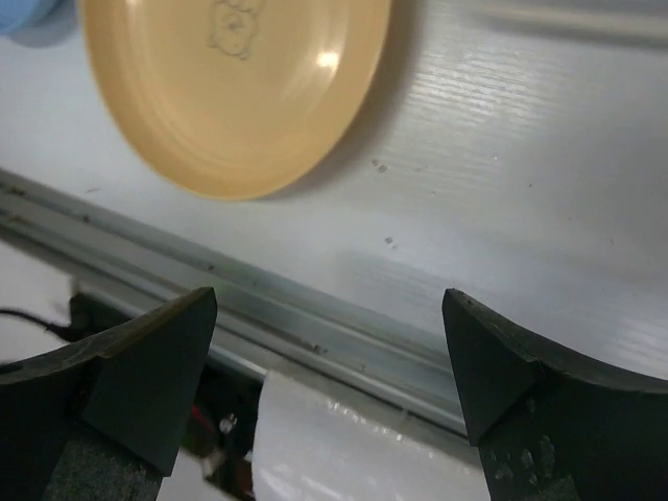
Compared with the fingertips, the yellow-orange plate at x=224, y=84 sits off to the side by 67 mm left.
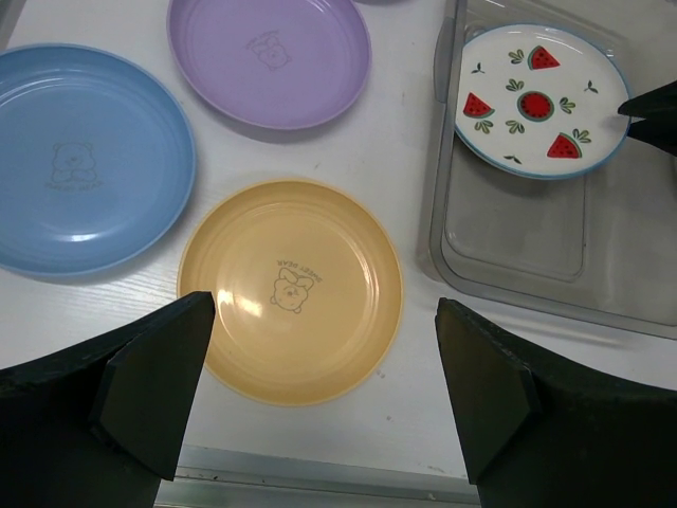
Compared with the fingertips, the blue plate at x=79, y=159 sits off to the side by 217 mm left.
